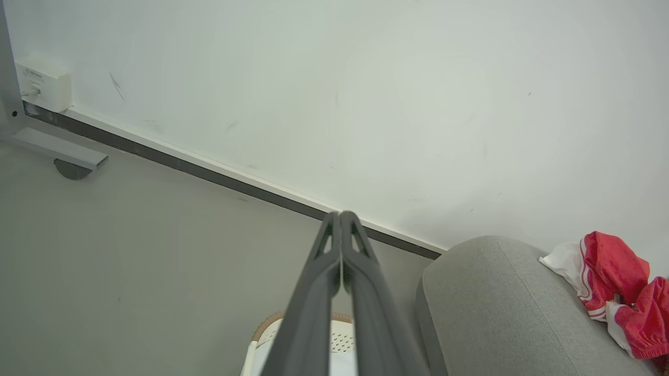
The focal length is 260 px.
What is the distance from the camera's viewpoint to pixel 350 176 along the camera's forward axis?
0.757 m

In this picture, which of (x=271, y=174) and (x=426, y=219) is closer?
(x=271, y=174)

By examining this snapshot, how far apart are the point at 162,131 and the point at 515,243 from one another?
92.5cm

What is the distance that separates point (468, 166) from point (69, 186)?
1.007 m

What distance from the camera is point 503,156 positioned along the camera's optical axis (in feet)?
2.360

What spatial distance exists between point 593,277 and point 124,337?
0.860 meters

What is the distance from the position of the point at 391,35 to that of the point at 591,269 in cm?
62.2

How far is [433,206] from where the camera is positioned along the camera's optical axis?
83.7 centimetres

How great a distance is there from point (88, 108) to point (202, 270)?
1.668 feet

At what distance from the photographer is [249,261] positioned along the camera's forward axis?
62.8 cm

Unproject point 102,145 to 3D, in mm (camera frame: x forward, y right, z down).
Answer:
(652, -615, -142)

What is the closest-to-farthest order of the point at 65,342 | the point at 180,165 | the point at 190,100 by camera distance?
the point at 65,342
the point at 190,100
the point at 180,165

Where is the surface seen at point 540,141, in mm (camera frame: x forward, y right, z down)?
(688, 575, -160)

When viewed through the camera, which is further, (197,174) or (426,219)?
(426,219)

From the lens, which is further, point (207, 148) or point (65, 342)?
point (207, 148)

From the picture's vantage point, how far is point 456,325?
0.544m

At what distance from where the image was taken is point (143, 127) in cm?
64.5

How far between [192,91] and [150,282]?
434 mm

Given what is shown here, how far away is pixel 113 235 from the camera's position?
518mm

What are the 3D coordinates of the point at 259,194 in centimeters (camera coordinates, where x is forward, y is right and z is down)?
(78.6, -23.0, -1.3)

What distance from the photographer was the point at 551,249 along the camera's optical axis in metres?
0.988

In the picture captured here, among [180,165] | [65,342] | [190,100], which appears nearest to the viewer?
[65,342]

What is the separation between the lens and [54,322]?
0.376 meters
